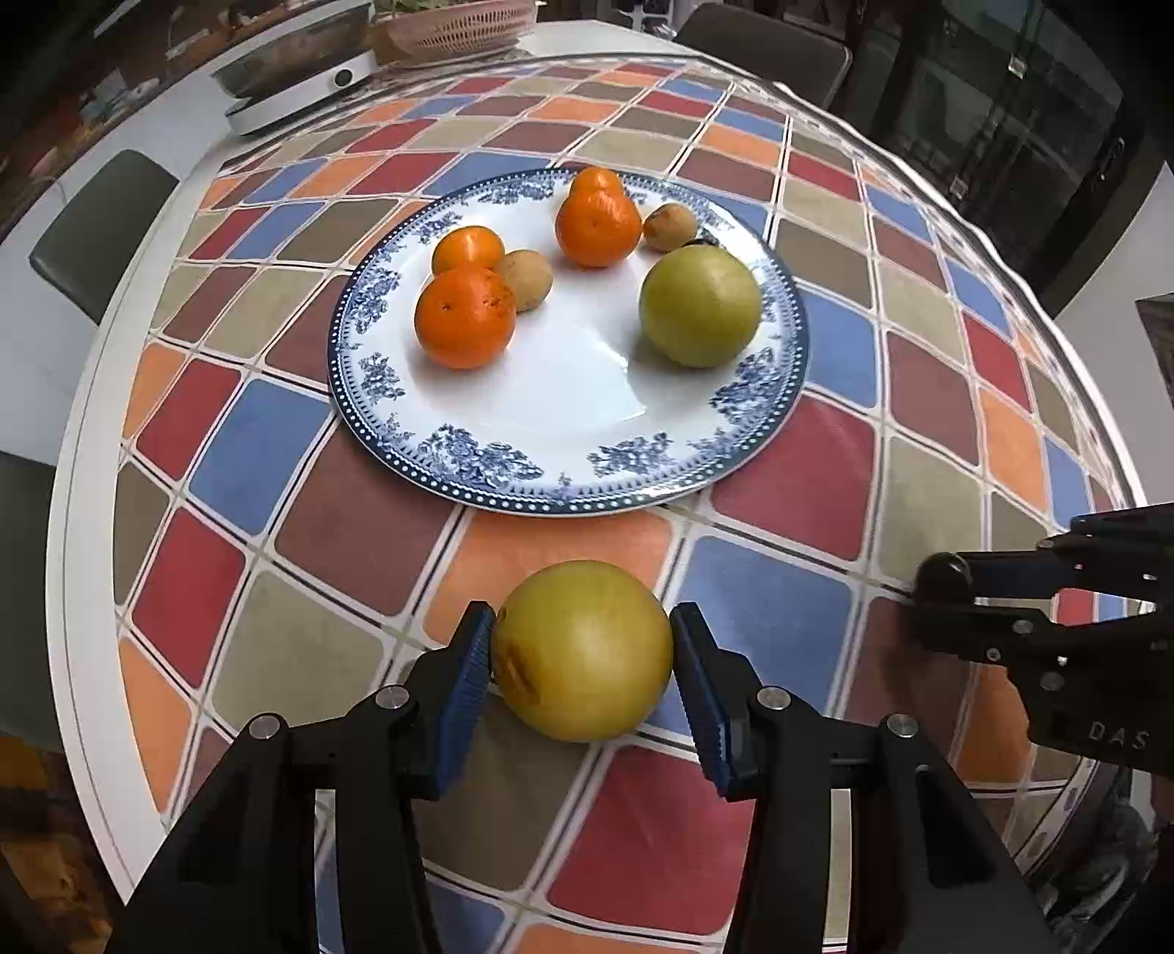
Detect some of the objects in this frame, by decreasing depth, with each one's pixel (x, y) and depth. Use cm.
1. orange tangerine: [590, 178], 19.0 cm
2. small brown fruit: [672, 225], 18.8 cm
3. orange tangerine: [596, 228], 17.3 cm
4. orange tangerine: [478, 245], 17.3 cm
5. small brown fruit: [527, 273], 16.9 cm
6. blue and white plate: [580, 415], 16.5 cm
7. orange tangerine: [465, 317], 15.0 cm

